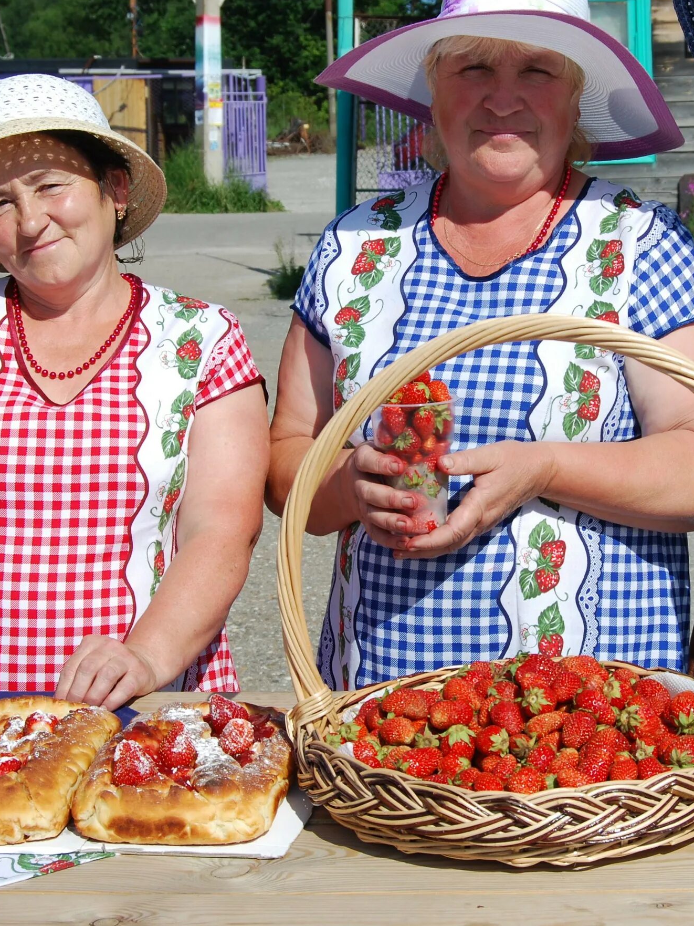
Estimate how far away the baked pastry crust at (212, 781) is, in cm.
170.7
